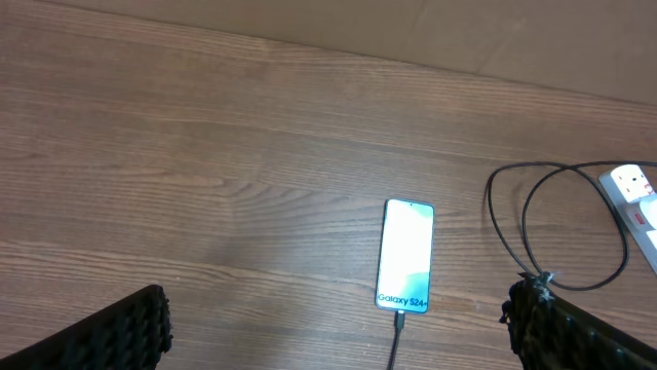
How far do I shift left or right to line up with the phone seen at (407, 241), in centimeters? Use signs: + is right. 11.4
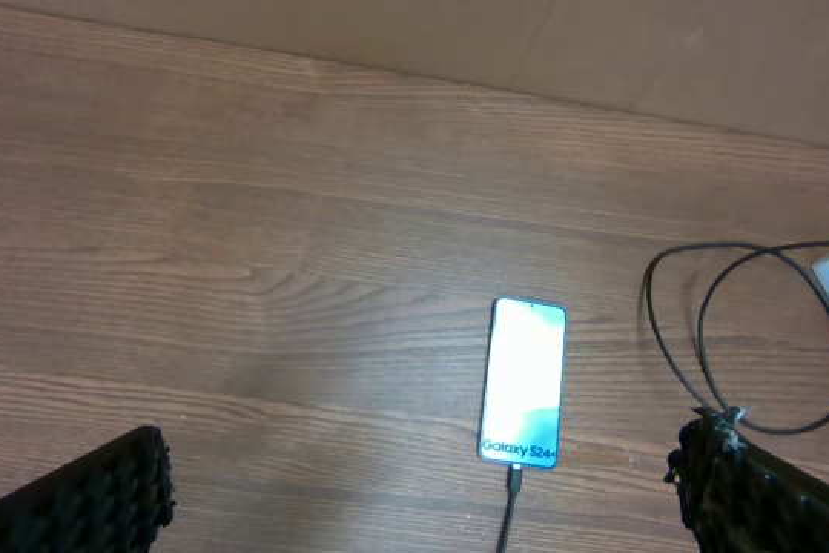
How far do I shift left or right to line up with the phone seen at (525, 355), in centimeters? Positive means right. 11.5
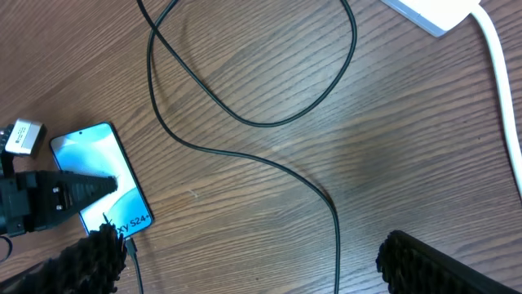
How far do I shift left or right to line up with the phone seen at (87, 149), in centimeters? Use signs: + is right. -25.0
